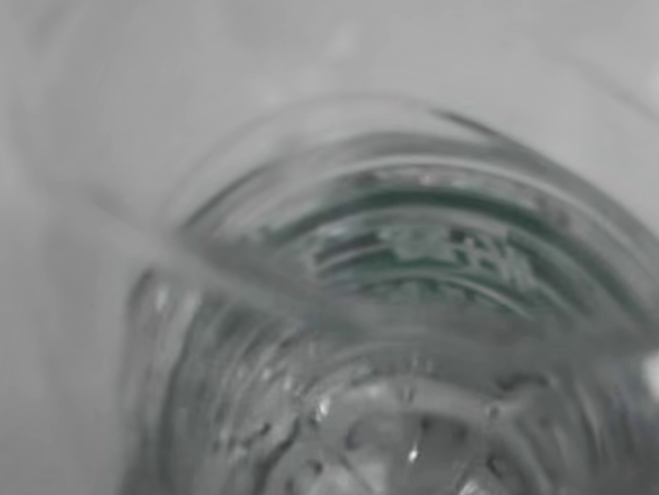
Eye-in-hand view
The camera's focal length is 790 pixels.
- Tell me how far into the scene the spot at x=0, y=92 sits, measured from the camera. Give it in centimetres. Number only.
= 24.9
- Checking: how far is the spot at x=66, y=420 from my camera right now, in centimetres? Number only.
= 18.1
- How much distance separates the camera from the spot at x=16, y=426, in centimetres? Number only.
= 17.7
